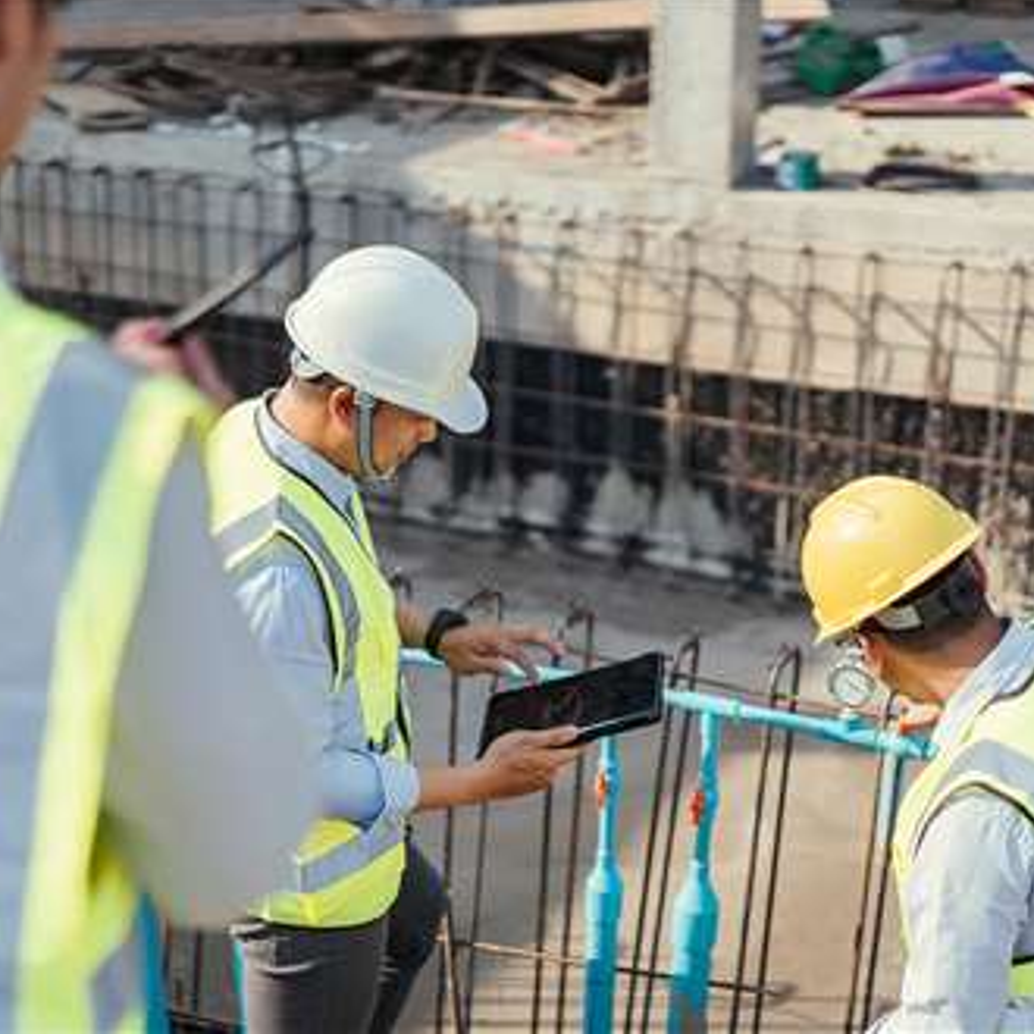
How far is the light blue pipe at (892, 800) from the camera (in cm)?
481.8
